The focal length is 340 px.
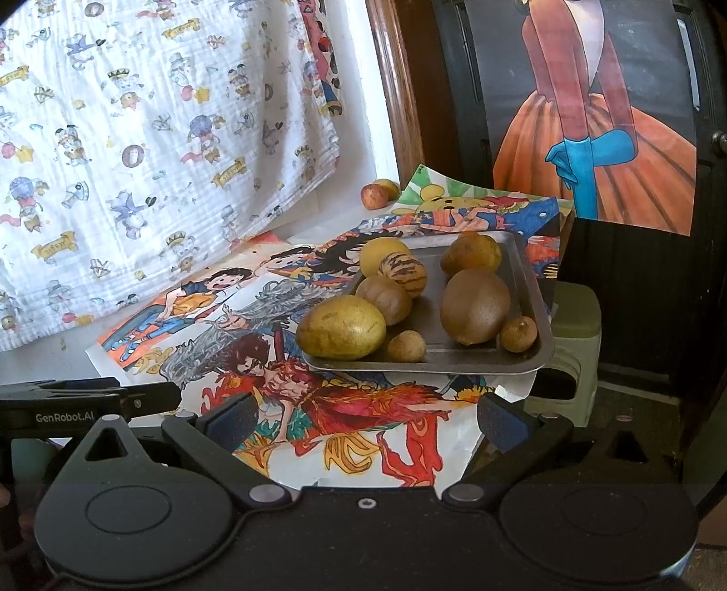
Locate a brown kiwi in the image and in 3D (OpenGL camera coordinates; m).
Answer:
(475, 306), at (0.081, 0.006, -0.248)

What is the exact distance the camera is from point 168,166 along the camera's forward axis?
412mm

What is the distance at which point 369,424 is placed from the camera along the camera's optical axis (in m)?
0.213

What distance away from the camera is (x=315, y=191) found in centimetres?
69.4

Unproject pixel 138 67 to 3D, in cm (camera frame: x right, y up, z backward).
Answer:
(-34.4, 37.0, -31.9)

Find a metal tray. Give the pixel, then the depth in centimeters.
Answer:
[522,272], 33.1 centimeters

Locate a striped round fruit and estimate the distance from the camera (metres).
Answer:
(404, 273), 0.324 metres

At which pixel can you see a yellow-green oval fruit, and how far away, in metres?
(341,328), 0.254 metres

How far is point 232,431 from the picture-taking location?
9.9 centimetres

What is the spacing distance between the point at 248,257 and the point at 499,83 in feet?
2.524

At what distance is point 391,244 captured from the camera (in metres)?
0.378

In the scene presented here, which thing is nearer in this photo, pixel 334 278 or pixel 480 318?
pixel 480 318

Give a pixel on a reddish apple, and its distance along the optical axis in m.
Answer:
(374, 196), 0.730 m

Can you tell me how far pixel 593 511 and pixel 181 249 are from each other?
1.796 ft

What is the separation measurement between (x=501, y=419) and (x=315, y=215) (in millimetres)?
671

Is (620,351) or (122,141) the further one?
(620,351)

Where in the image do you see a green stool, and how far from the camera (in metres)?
(575,328), 0.671 metres

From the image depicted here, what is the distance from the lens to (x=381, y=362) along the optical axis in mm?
265

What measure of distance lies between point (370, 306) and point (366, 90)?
27.96 inches

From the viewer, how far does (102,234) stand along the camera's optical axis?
36.0 cm

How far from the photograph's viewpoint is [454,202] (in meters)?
0.683

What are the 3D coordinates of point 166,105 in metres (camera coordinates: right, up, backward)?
(-0.304, 0.315, -0.377)

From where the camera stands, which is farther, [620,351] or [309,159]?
[620,351]
